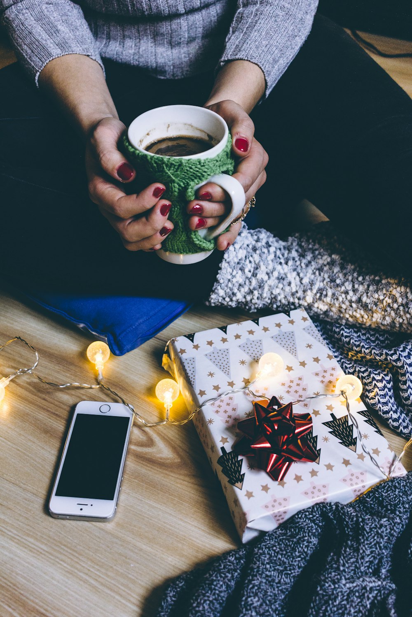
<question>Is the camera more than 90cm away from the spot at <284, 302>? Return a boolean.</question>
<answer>false</answer>
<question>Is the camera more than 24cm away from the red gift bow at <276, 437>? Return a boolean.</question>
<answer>true</answer>
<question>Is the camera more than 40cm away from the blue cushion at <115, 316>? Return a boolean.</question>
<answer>true</answer>
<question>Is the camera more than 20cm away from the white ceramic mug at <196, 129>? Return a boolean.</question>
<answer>true</answer>
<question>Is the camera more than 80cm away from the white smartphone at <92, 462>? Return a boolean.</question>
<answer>false</answer>
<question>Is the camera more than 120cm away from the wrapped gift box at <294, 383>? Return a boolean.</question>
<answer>false</answer>
